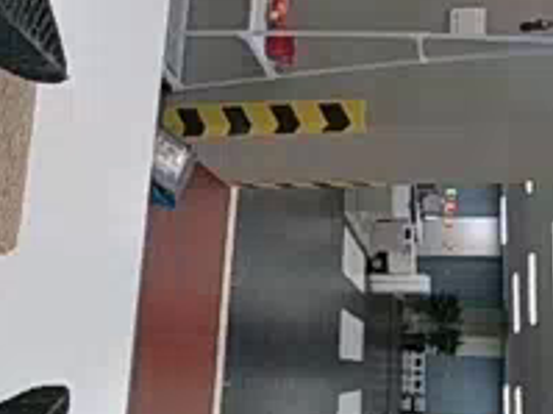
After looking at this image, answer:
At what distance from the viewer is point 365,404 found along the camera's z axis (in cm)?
845.5

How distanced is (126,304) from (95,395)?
0.269 ft

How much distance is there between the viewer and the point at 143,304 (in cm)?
243.4

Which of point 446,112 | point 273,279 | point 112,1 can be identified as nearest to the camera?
point 112,1

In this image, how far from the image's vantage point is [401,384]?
38.837ft

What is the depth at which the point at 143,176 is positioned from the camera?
0.556m

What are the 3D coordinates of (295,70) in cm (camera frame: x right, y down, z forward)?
(7.5, -50.5, 226.6)

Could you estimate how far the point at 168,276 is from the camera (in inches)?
104.80

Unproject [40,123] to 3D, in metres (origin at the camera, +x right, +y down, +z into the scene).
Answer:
(-0.163, -0.057, 0.427)

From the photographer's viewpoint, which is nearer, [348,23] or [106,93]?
[106,93]

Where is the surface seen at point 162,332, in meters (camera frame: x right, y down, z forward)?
(-0.487, 0.539, 2.602)

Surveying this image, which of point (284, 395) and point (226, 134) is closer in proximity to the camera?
point (226, 134)

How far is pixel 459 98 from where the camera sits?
6.928 feet

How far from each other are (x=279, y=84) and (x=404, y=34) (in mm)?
578

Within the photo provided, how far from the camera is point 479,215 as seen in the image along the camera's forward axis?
11.755 meters

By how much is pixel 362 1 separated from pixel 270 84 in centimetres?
47.4

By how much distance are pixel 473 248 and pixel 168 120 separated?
10335mm

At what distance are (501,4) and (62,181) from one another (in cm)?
209.3

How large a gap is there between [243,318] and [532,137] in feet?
6.688

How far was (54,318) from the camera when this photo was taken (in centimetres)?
43.6

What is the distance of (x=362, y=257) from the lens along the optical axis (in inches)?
336.65

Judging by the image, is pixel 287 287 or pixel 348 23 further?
pixel 287 287

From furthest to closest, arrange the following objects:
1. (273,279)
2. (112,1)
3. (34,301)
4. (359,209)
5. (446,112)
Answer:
1. (359,209)
2. (273,279)
3. (446,112)
4. (112,1)
5. (34,301)
